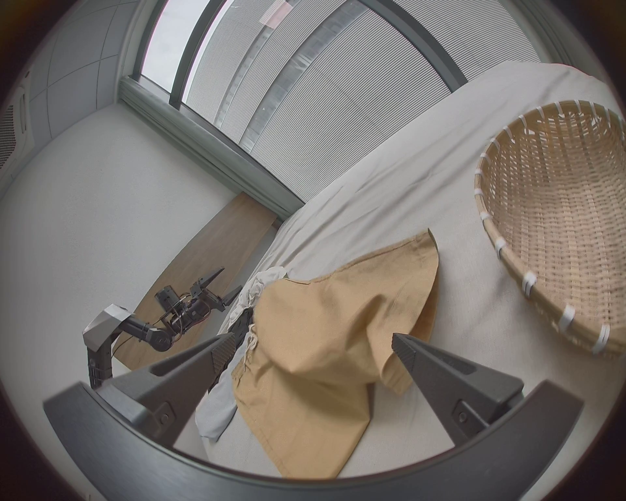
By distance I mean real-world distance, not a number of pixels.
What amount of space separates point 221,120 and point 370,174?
4.413 ft

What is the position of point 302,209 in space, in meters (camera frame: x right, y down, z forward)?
(-0.075, -0.301, 1.222)

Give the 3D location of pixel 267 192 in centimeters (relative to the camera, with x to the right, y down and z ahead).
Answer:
(-36.1, -47.2, 129.7)

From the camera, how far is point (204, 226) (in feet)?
3.503

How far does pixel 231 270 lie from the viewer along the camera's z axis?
106.4 centimetres

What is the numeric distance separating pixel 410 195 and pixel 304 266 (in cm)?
35.7

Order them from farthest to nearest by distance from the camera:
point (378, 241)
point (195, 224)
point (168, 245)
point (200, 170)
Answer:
point (200, 170) > point (195, 224) > point (168, 245) > point (378, 241)

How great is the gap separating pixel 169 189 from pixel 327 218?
1284 millimetres

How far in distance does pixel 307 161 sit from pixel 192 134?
3.217 ft

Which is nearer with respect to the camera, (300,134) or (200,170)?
(300,134)

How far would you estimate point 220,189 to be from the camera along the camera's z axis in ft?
4.342

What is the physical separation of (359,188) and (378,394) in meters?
0.602

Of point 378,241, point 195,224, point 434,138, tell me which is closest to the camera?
point 378,241

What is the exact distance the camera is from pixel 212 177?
1.308 metres

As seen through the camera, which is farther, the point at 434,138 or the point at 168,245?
the point at 168,245

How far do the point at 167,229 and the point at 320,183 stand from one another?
3.816 ft

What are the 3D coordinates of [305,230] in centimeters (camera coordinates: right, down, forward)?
(-3.6, -9.4, 78.8)

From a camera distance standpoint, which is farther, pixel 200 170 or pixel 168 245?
pixel 200 170

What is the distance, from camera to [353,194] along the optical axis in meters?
0.597

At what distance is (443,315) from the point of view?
0.146 m

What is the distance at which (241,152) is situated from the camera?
1.209 m

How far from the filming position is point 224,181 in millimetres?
1322

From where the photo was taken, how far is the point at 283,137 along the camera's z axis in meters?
1.079
